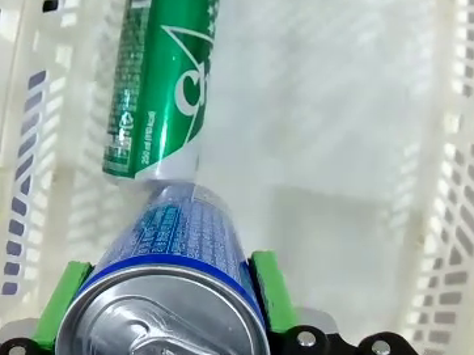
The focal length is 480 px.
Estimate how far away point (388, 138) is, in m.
0.274
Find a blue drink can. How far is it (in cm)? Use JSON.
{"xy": [163, 334], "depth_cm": 10.8}
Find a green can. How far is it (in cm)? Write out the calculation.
Location: (163, 66)
Endpoints: (117, 55), (210, 68)
Size in pixels = sqrt((210 - 117)^2 + (68 - 55)^2) = 94 px
Actual size: about 5.0 cm
Distance = focal length * actual size / size in pixels = 480 * 5.0 / 94 = 25.5 cm
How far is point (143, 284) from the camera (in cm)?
11.0
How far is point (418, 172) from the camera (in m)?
0.272
